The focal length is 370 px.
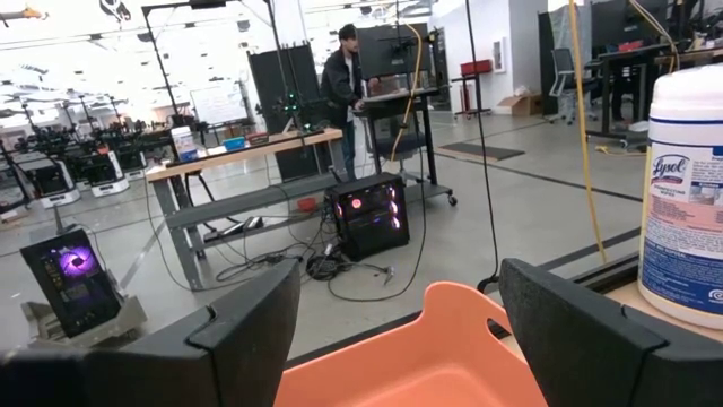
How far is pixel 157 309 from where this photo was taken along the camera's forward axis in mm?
1869

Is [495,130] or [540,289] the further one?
[495,130]

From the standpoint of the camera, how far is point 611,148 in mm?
3205

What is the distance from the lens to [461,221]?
231.1cm

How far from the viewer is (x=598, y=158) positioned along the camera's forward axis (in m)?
2.986

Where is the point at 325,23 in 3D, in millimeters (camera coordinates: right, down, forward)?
(-419, -1996, 3947)

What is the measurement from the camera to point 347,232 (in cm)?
200.7

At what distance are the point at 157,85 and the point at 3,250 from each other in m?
2.196

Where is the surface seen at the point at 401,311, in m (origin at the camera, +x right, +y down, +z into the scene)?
(0.159, 0.447, 1.569)

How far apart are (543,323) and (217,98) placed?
12.156 feet

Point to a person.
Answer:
[338, 84]

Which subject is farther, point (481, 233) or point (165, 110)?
point (165, 110)

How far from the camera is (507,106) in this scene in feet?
16.161

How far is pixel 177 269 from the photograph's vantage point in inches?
90.50

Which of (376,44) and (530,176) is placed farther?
(530,176)

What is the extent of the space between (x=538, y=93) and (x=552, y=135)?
1229 millimetres

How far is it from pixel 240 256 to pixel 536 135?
3287 millimetres

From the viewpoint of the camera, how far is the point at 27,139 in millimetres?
3888
